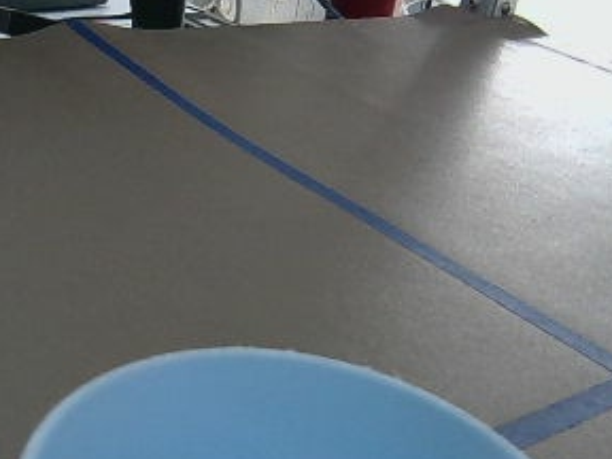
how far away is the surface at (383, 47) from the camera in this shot 722 mm
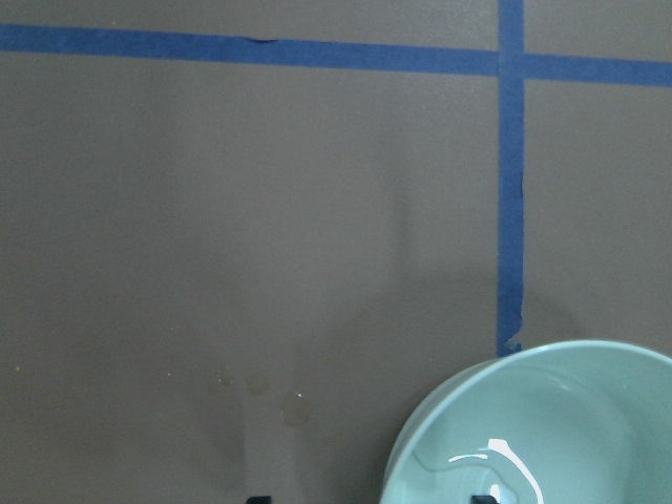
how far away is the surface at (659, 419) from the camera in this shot 157 mm
